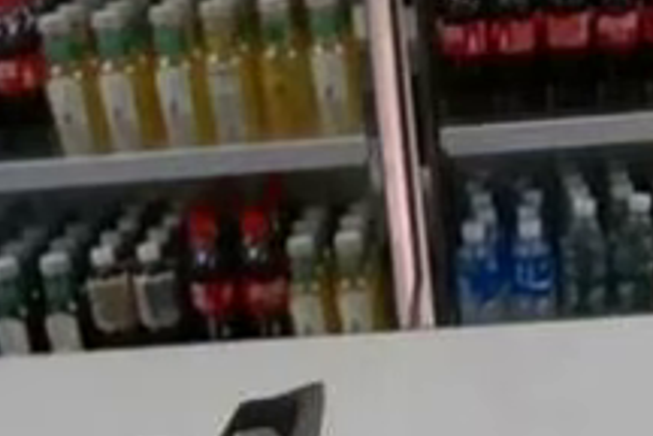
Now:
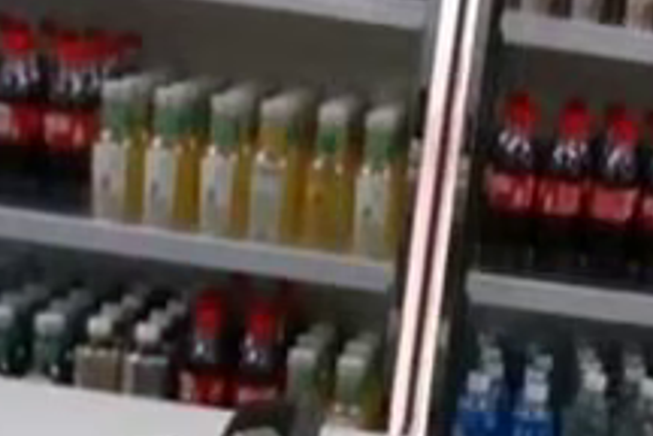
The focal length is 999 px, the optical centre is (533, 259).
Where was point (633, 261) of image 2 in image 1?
[599, 84]
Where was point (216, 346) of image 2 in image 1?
[216, 251]
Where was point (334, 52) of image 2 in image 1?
out of view
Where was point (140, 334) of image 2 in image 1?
[142, 255]
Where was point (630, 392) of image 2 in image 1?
[620, 209]
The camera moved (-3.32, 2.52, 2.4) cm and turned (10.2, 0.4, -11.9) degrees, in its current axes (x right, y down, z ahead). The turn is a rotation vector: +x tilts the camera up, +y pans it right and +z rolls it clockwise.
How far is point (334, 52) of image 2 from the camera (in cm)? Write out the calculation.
Same point in image 1: out of view, so can't triangulate
Depth by eye ≈ 166.0 cm
